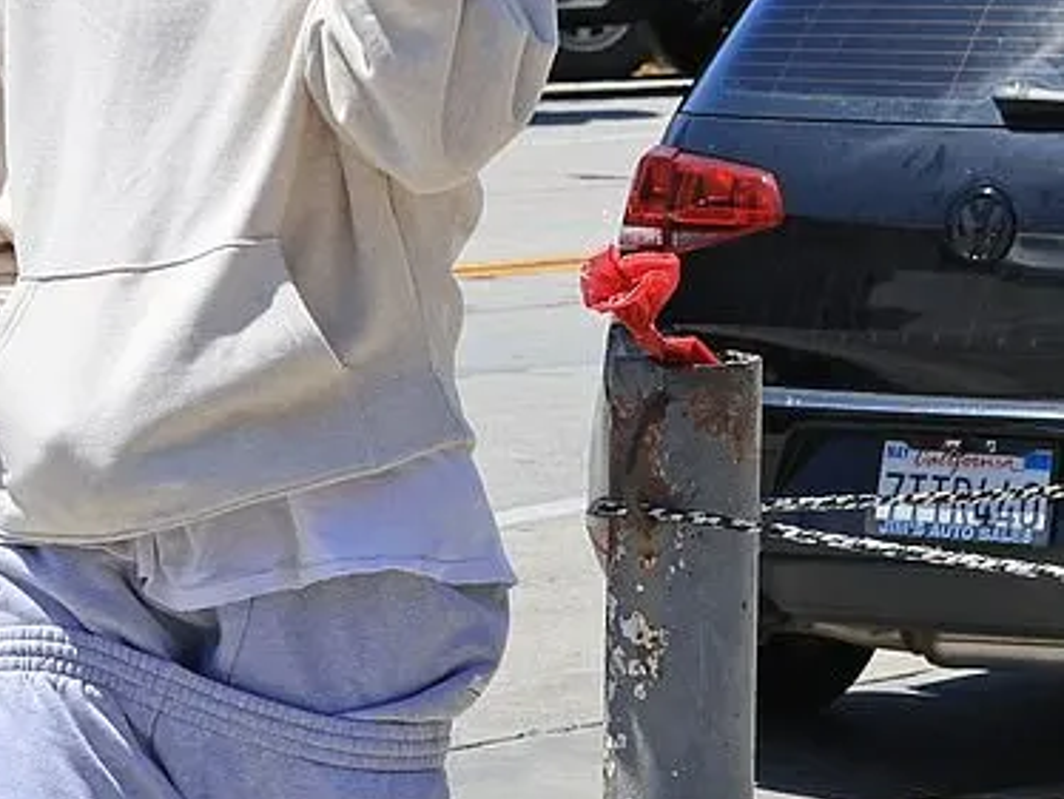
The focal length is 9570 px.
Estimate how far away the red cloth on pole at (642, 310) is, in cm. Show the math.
Edges: (585, 262), (720, 360)
True span ≈ 14.5 cm
Span in the image = √((720 - 585)² + (360 - 262)²) = 167 px
Depth = focal length × true span / span in the image = 9570 × 14.5 / 167 = 830.9 cm
